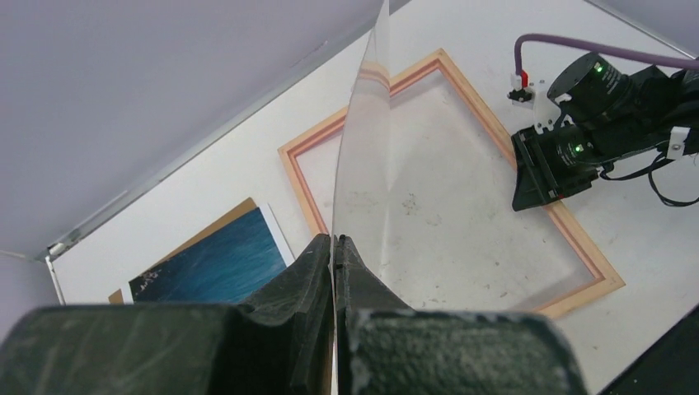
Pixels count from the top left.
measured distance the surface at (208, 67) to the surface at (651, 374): 79 cm
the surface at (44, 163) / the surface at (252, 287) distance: 39 cm
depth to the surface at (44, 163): 57 cm
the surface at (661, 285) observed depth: 47 cm
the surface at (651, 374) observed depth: 44 cm
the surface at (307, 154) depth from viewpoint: 66 cm
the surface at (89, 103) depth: 55 cm
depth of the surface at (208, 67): 62 cm
